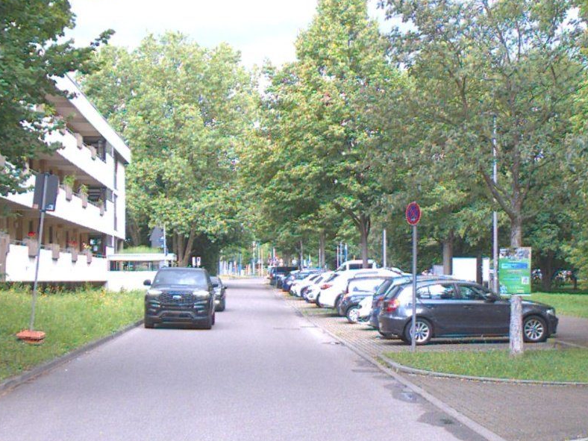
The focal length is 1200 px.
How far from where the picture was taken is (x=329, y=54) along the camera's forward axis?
153 feet

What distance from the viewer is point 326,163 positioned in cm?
4559

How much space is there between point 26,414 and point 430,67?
10248 millimetres

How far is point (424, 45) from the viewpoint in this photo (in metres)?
20.3

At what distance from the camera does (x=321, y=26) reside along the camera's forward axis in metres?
48.1

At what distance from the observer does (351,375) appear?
65.1 feet

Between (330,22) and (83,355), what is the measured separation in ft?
86.6

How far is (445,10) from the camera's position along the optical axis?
21.2 metres

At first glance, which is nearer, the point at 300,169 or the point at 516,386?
the point at 516,386

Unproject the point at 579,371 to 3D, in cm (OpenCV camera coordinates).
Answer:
(467, 235, 1956)

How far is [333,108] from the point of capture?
45.1 meters

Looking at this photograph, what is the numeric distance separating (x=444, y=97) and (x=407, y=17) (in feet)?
6.23

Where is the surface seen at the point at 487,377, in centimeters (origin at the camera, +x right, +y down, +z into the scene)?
(305, 235, 1877)

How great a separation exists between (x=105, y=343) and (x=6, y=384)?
36.4ft

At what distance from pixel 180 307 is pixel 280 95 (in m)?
13.7

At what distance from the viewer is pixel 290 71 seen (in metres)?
50.5

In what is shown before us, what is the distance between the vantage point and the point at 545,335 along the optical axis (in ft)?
90.5

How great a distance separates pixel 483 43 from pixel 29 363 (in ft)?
31.8

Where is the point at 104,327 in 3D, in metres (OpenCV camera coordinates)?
(-4.47, 2.42, 28.45)
